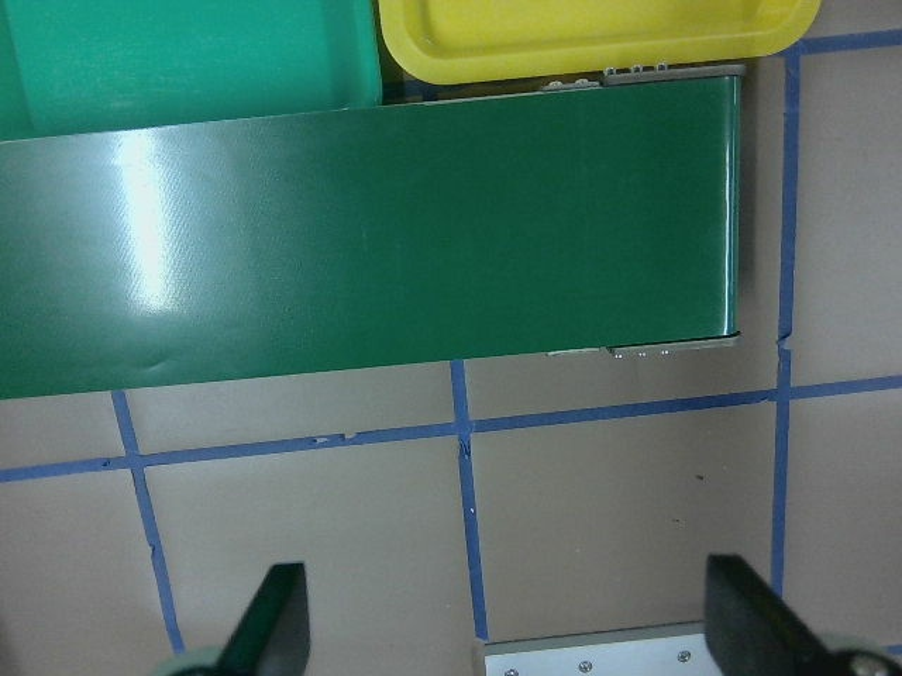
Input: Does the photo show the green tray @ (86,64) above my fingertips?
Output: Yes.
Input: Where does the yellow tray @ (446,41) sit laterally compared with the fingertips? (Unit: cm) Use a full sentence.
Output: In the left-right direction, the yellow tray @ (446,41) is displaced from the claw by 1.8cm left.
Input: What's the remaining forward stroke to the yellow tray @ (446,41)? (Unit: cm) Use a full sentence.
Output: Moving straight along its axis, the tool tip reaches the level of the yellow tray @ (446,41) after 28.0cm.
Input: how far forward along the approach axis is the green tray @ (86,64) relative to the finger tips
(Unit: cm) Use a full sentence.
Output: The fingertips would draw even with the green tray @ (86,64) after a forward move of 27.8cm.
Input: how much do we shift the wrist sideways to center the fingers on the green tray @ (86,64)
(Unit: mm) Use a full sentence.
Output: Measured sideways from the fingers, the position of the green tray @ (86,64) is 247mm left.
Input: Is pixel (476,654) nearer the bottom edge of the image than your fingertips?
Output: Yes.
